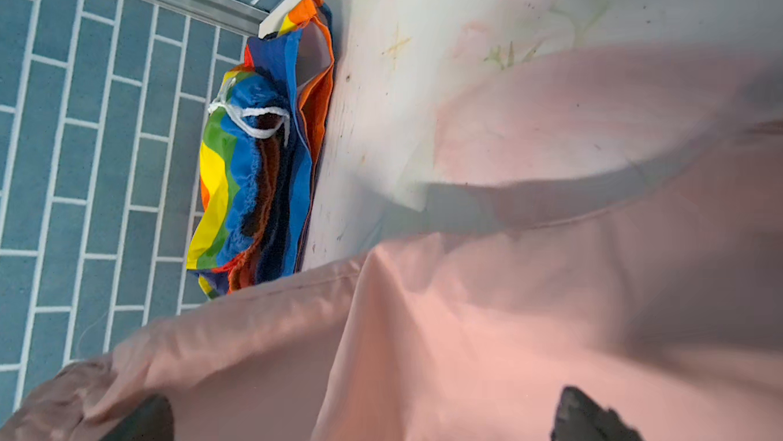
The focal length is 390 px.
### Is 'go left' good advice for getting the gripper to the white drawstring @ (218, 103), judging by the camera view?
yes

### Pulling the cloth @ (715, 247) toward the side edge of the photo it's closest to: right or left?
right

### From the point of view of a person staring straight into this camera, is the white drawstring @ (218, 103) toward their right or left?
right

